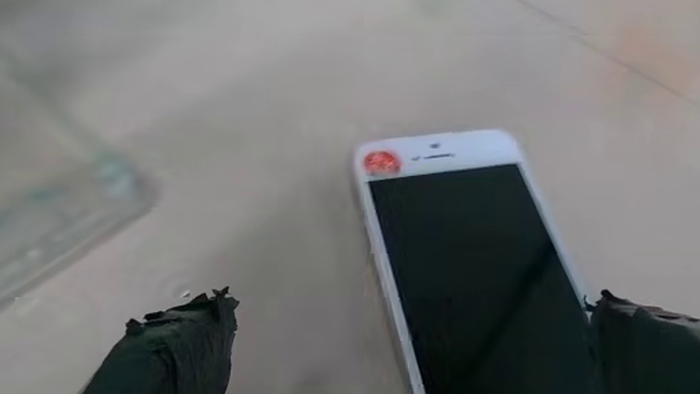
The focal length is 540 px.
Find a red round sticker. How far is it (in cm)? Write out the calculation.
Position in the image: (381, 162)
Endpoints: (365, 162), (400, 162)
Size in pixels = 400 - 365 = 35 px
Actual size ≈ 1.1 cm
Distance = focal length · actual size / size in pixels = 540 · 1.1 / 35 = 17.0 cm
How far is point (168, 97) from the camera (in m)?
0.184
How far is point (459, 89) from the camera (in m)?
0.194
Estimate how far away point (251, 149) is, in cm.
17.3
